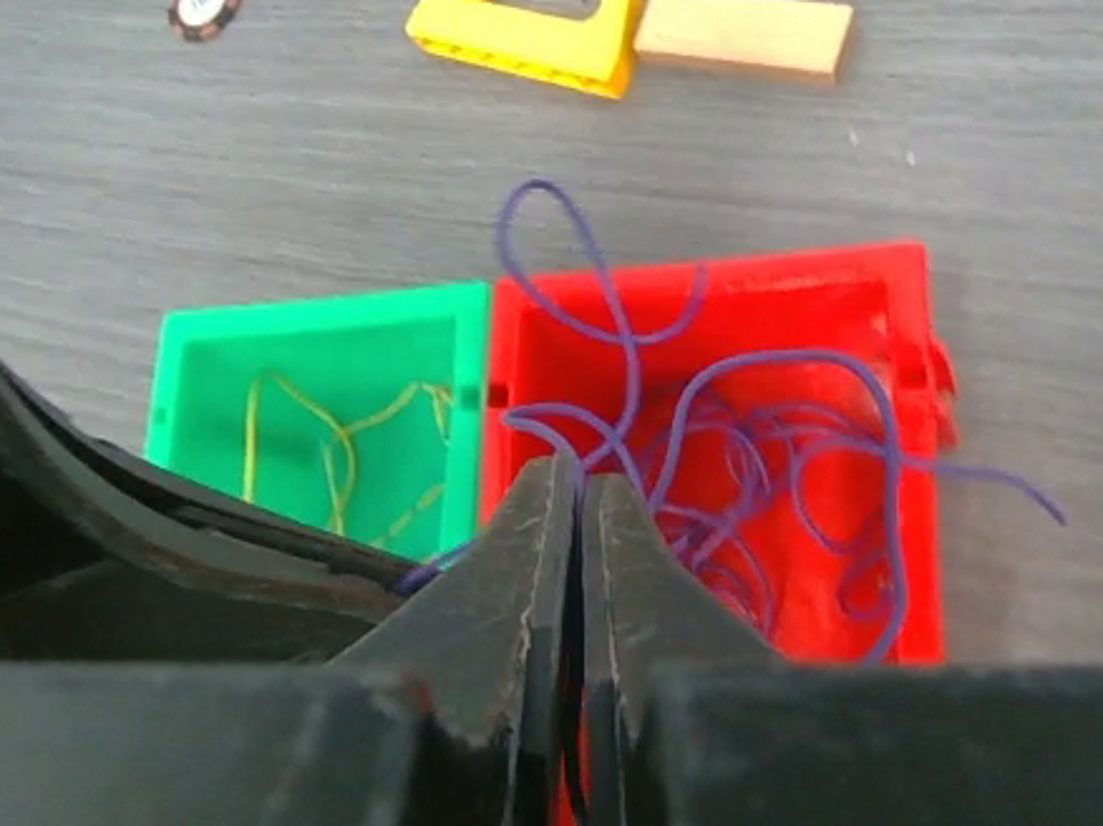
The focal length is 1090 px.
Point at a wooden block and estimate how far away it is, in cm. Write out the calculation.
Pixel: (759, 36)
Endpoints: (640, 19), (845, 45)
Size in the image = sqrt((845 - 640)^2 + (45 - 19)^2) = 207 px
Physical size: about 7.7 cm
Depth = focal length * physical size / size in the image = 1090 * 7.7 / 207 = 40.5 cm
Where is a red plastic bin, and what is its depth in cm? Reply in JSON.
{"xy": [839, 300], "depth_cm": 28.4}
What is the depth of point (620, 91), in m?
0.405
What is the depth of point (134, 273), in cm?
47.8
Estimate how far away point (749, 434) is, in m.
0.348
